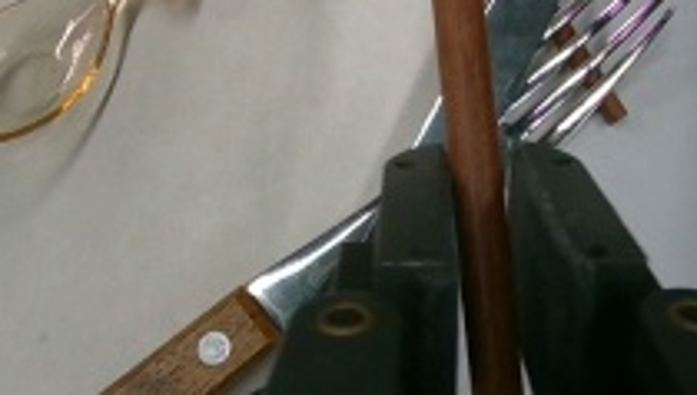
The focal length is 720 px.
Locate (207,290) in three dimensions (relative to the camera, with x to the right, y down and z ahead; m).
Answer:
(-0.028, 0.019, 0.151)

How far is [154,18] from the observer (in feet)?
0.538

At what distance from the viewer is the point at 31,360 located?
0.149 m

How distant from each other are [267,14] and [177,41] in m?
0.021

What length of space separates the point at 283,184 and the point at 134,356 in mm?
45

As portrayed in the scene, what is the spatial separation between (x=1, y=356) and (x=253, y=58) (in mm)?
78

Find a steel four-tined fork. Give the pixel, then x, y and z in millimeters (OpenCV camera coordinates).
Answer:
[595, 44], at (57, -35, 161)

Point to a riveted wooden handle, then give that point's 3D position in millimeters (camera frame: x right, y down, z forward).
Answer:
[190,370], at (-28, 31, 136)

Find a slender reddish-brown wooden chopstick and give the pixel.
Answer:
(466, 68)

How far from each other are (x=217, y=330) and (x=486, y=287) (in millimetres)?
63

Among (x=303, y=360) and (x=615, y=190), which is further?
(x=615, y=190)

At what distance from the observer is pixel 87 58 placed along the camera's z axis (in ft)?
0.530

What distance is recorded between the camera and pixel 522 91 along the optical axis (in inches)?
6.17

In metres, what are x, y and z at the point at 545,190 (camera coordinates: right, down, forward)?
(0.025, -0.001, 0.088)

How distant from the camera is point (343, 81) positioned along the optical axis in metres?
0.160

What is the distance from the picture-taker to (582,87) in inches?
6.21

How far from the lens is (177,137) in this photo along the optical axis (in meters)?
0.158

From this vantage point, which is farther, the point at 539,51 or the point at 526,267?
the point at 539,51

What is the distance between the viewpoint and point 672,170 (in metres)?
0.154
